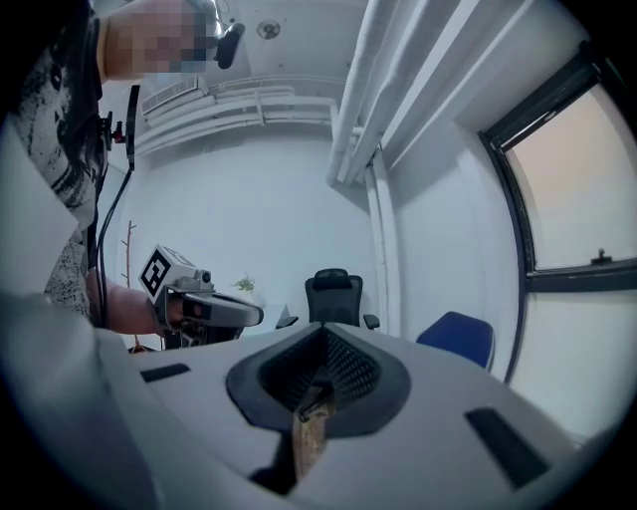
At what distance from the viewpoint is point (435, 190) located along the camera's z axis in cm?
77.5

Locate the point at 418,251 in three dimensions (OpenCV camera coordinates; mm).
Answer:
(712, -1, 997)

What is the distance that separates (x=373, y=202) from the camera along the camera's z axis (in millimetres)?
1216

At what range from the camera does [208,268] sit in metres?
1.36

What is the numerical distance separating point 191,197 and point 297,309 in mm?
1796

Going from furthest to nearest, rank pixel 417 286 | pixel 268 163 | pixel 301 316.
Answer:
pixel 268 163 → pixel 301 316 → pixel 417 286

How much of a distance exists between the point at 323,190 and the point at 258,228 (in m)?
0.80

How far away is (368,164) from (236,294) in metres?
1.58

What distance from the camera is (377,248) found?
3.856ft

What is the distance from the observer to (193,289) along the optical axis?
186 millimetres

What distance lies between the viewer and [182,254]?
1.35 metres

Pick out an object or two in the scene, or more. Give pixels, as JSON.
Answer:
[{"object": "chair", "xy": [459, 338]}]

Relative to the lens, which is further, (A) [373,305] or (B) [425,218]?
(A) [373,305]

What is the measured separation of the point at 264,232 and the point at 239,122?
1.35 m

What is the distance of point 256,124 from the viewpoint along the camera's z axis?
1345 mm

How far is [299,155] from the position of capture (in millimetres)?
1594

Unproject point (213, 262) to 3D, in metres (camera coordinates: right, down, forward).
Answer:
(-1.134, 0.113, 1.377)

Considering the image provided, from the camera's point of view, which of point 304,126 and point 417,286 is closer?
point 417,286
